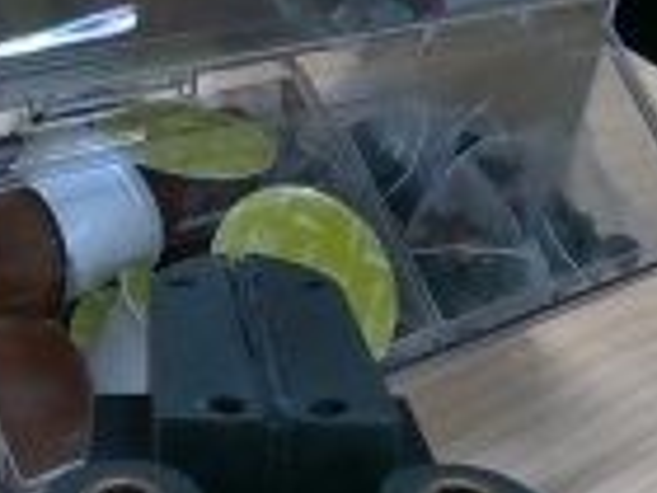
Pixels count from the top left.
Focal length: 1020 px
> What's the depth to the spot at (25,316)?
0.252 m
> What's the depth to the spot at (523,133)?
0.377 m
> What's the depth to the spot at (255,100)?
0.306 m
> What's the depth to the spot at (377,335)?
0.270 m
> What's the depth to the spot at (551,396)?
0.401 m
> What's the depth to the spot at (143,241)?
0.277 m
